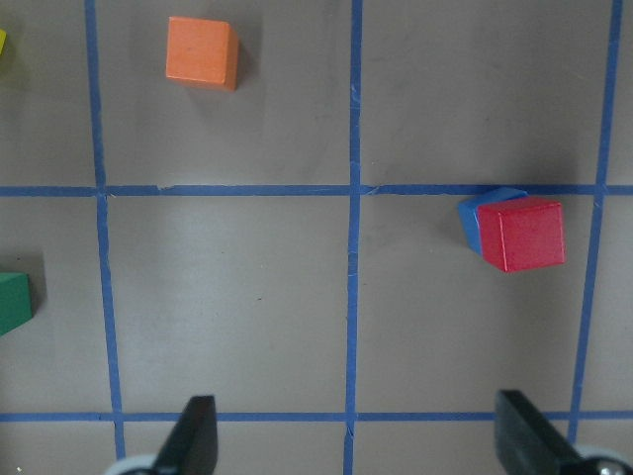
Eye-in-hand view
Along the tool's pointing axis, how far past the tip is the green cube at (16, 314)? 10.9 in or so.
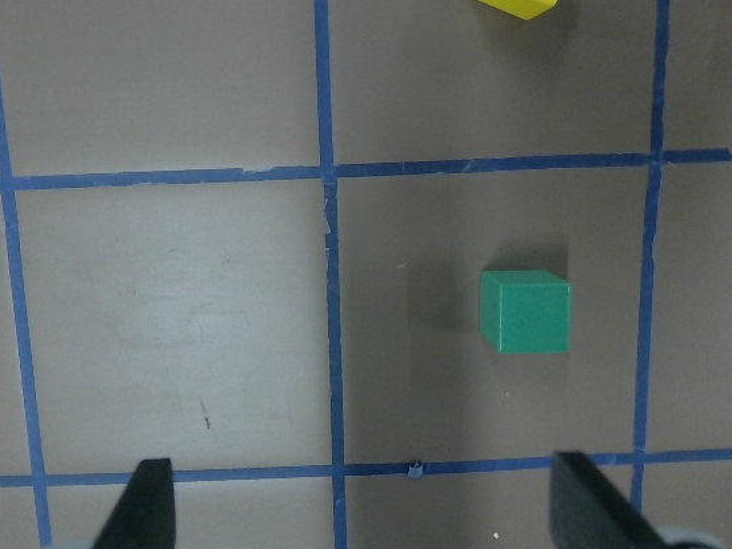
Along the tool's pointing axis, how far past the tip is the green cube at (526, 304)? 10.4 in or so.
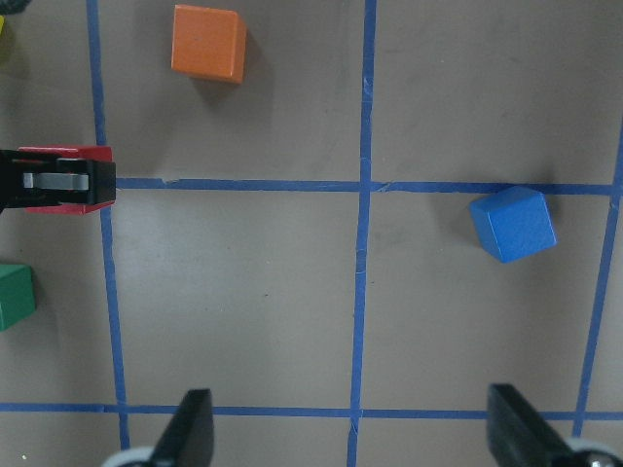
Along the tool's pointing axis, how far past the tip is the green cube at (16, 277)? 10.3 in or so.
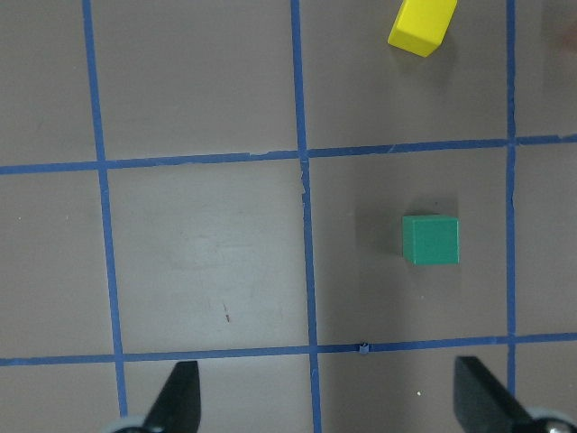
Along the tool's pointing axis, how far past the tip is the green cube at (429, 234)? 11.4 in or so.
